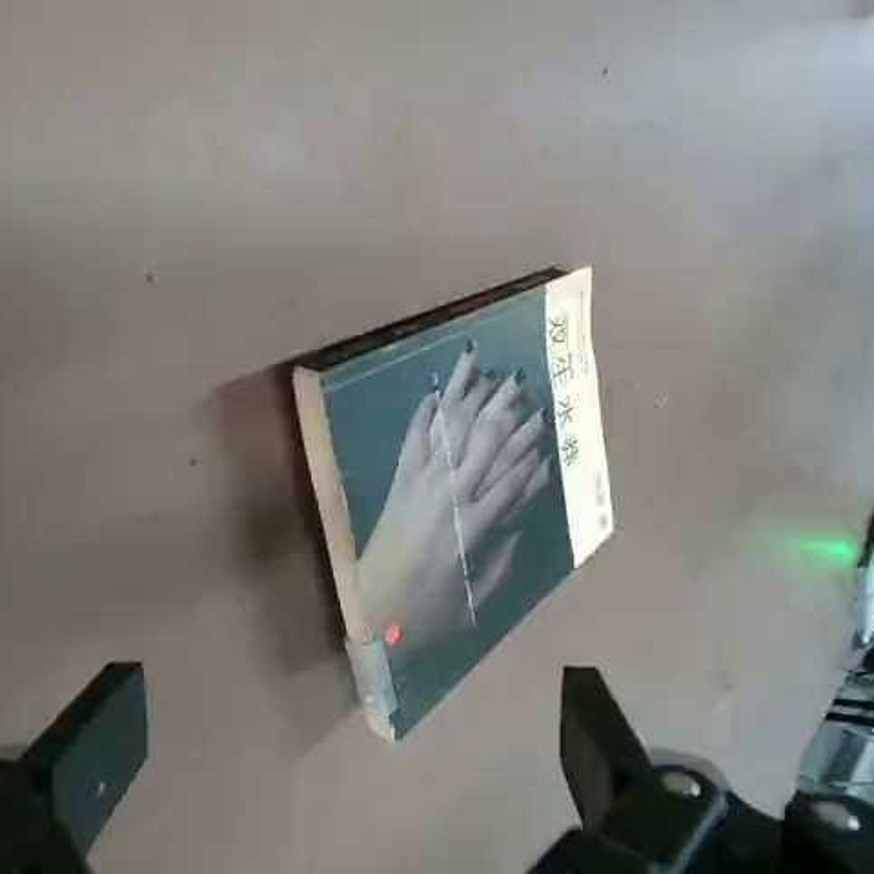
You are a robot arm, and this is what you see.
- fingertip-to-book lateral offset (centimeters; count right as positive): 3.0
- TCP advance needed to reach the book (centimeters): 15.8
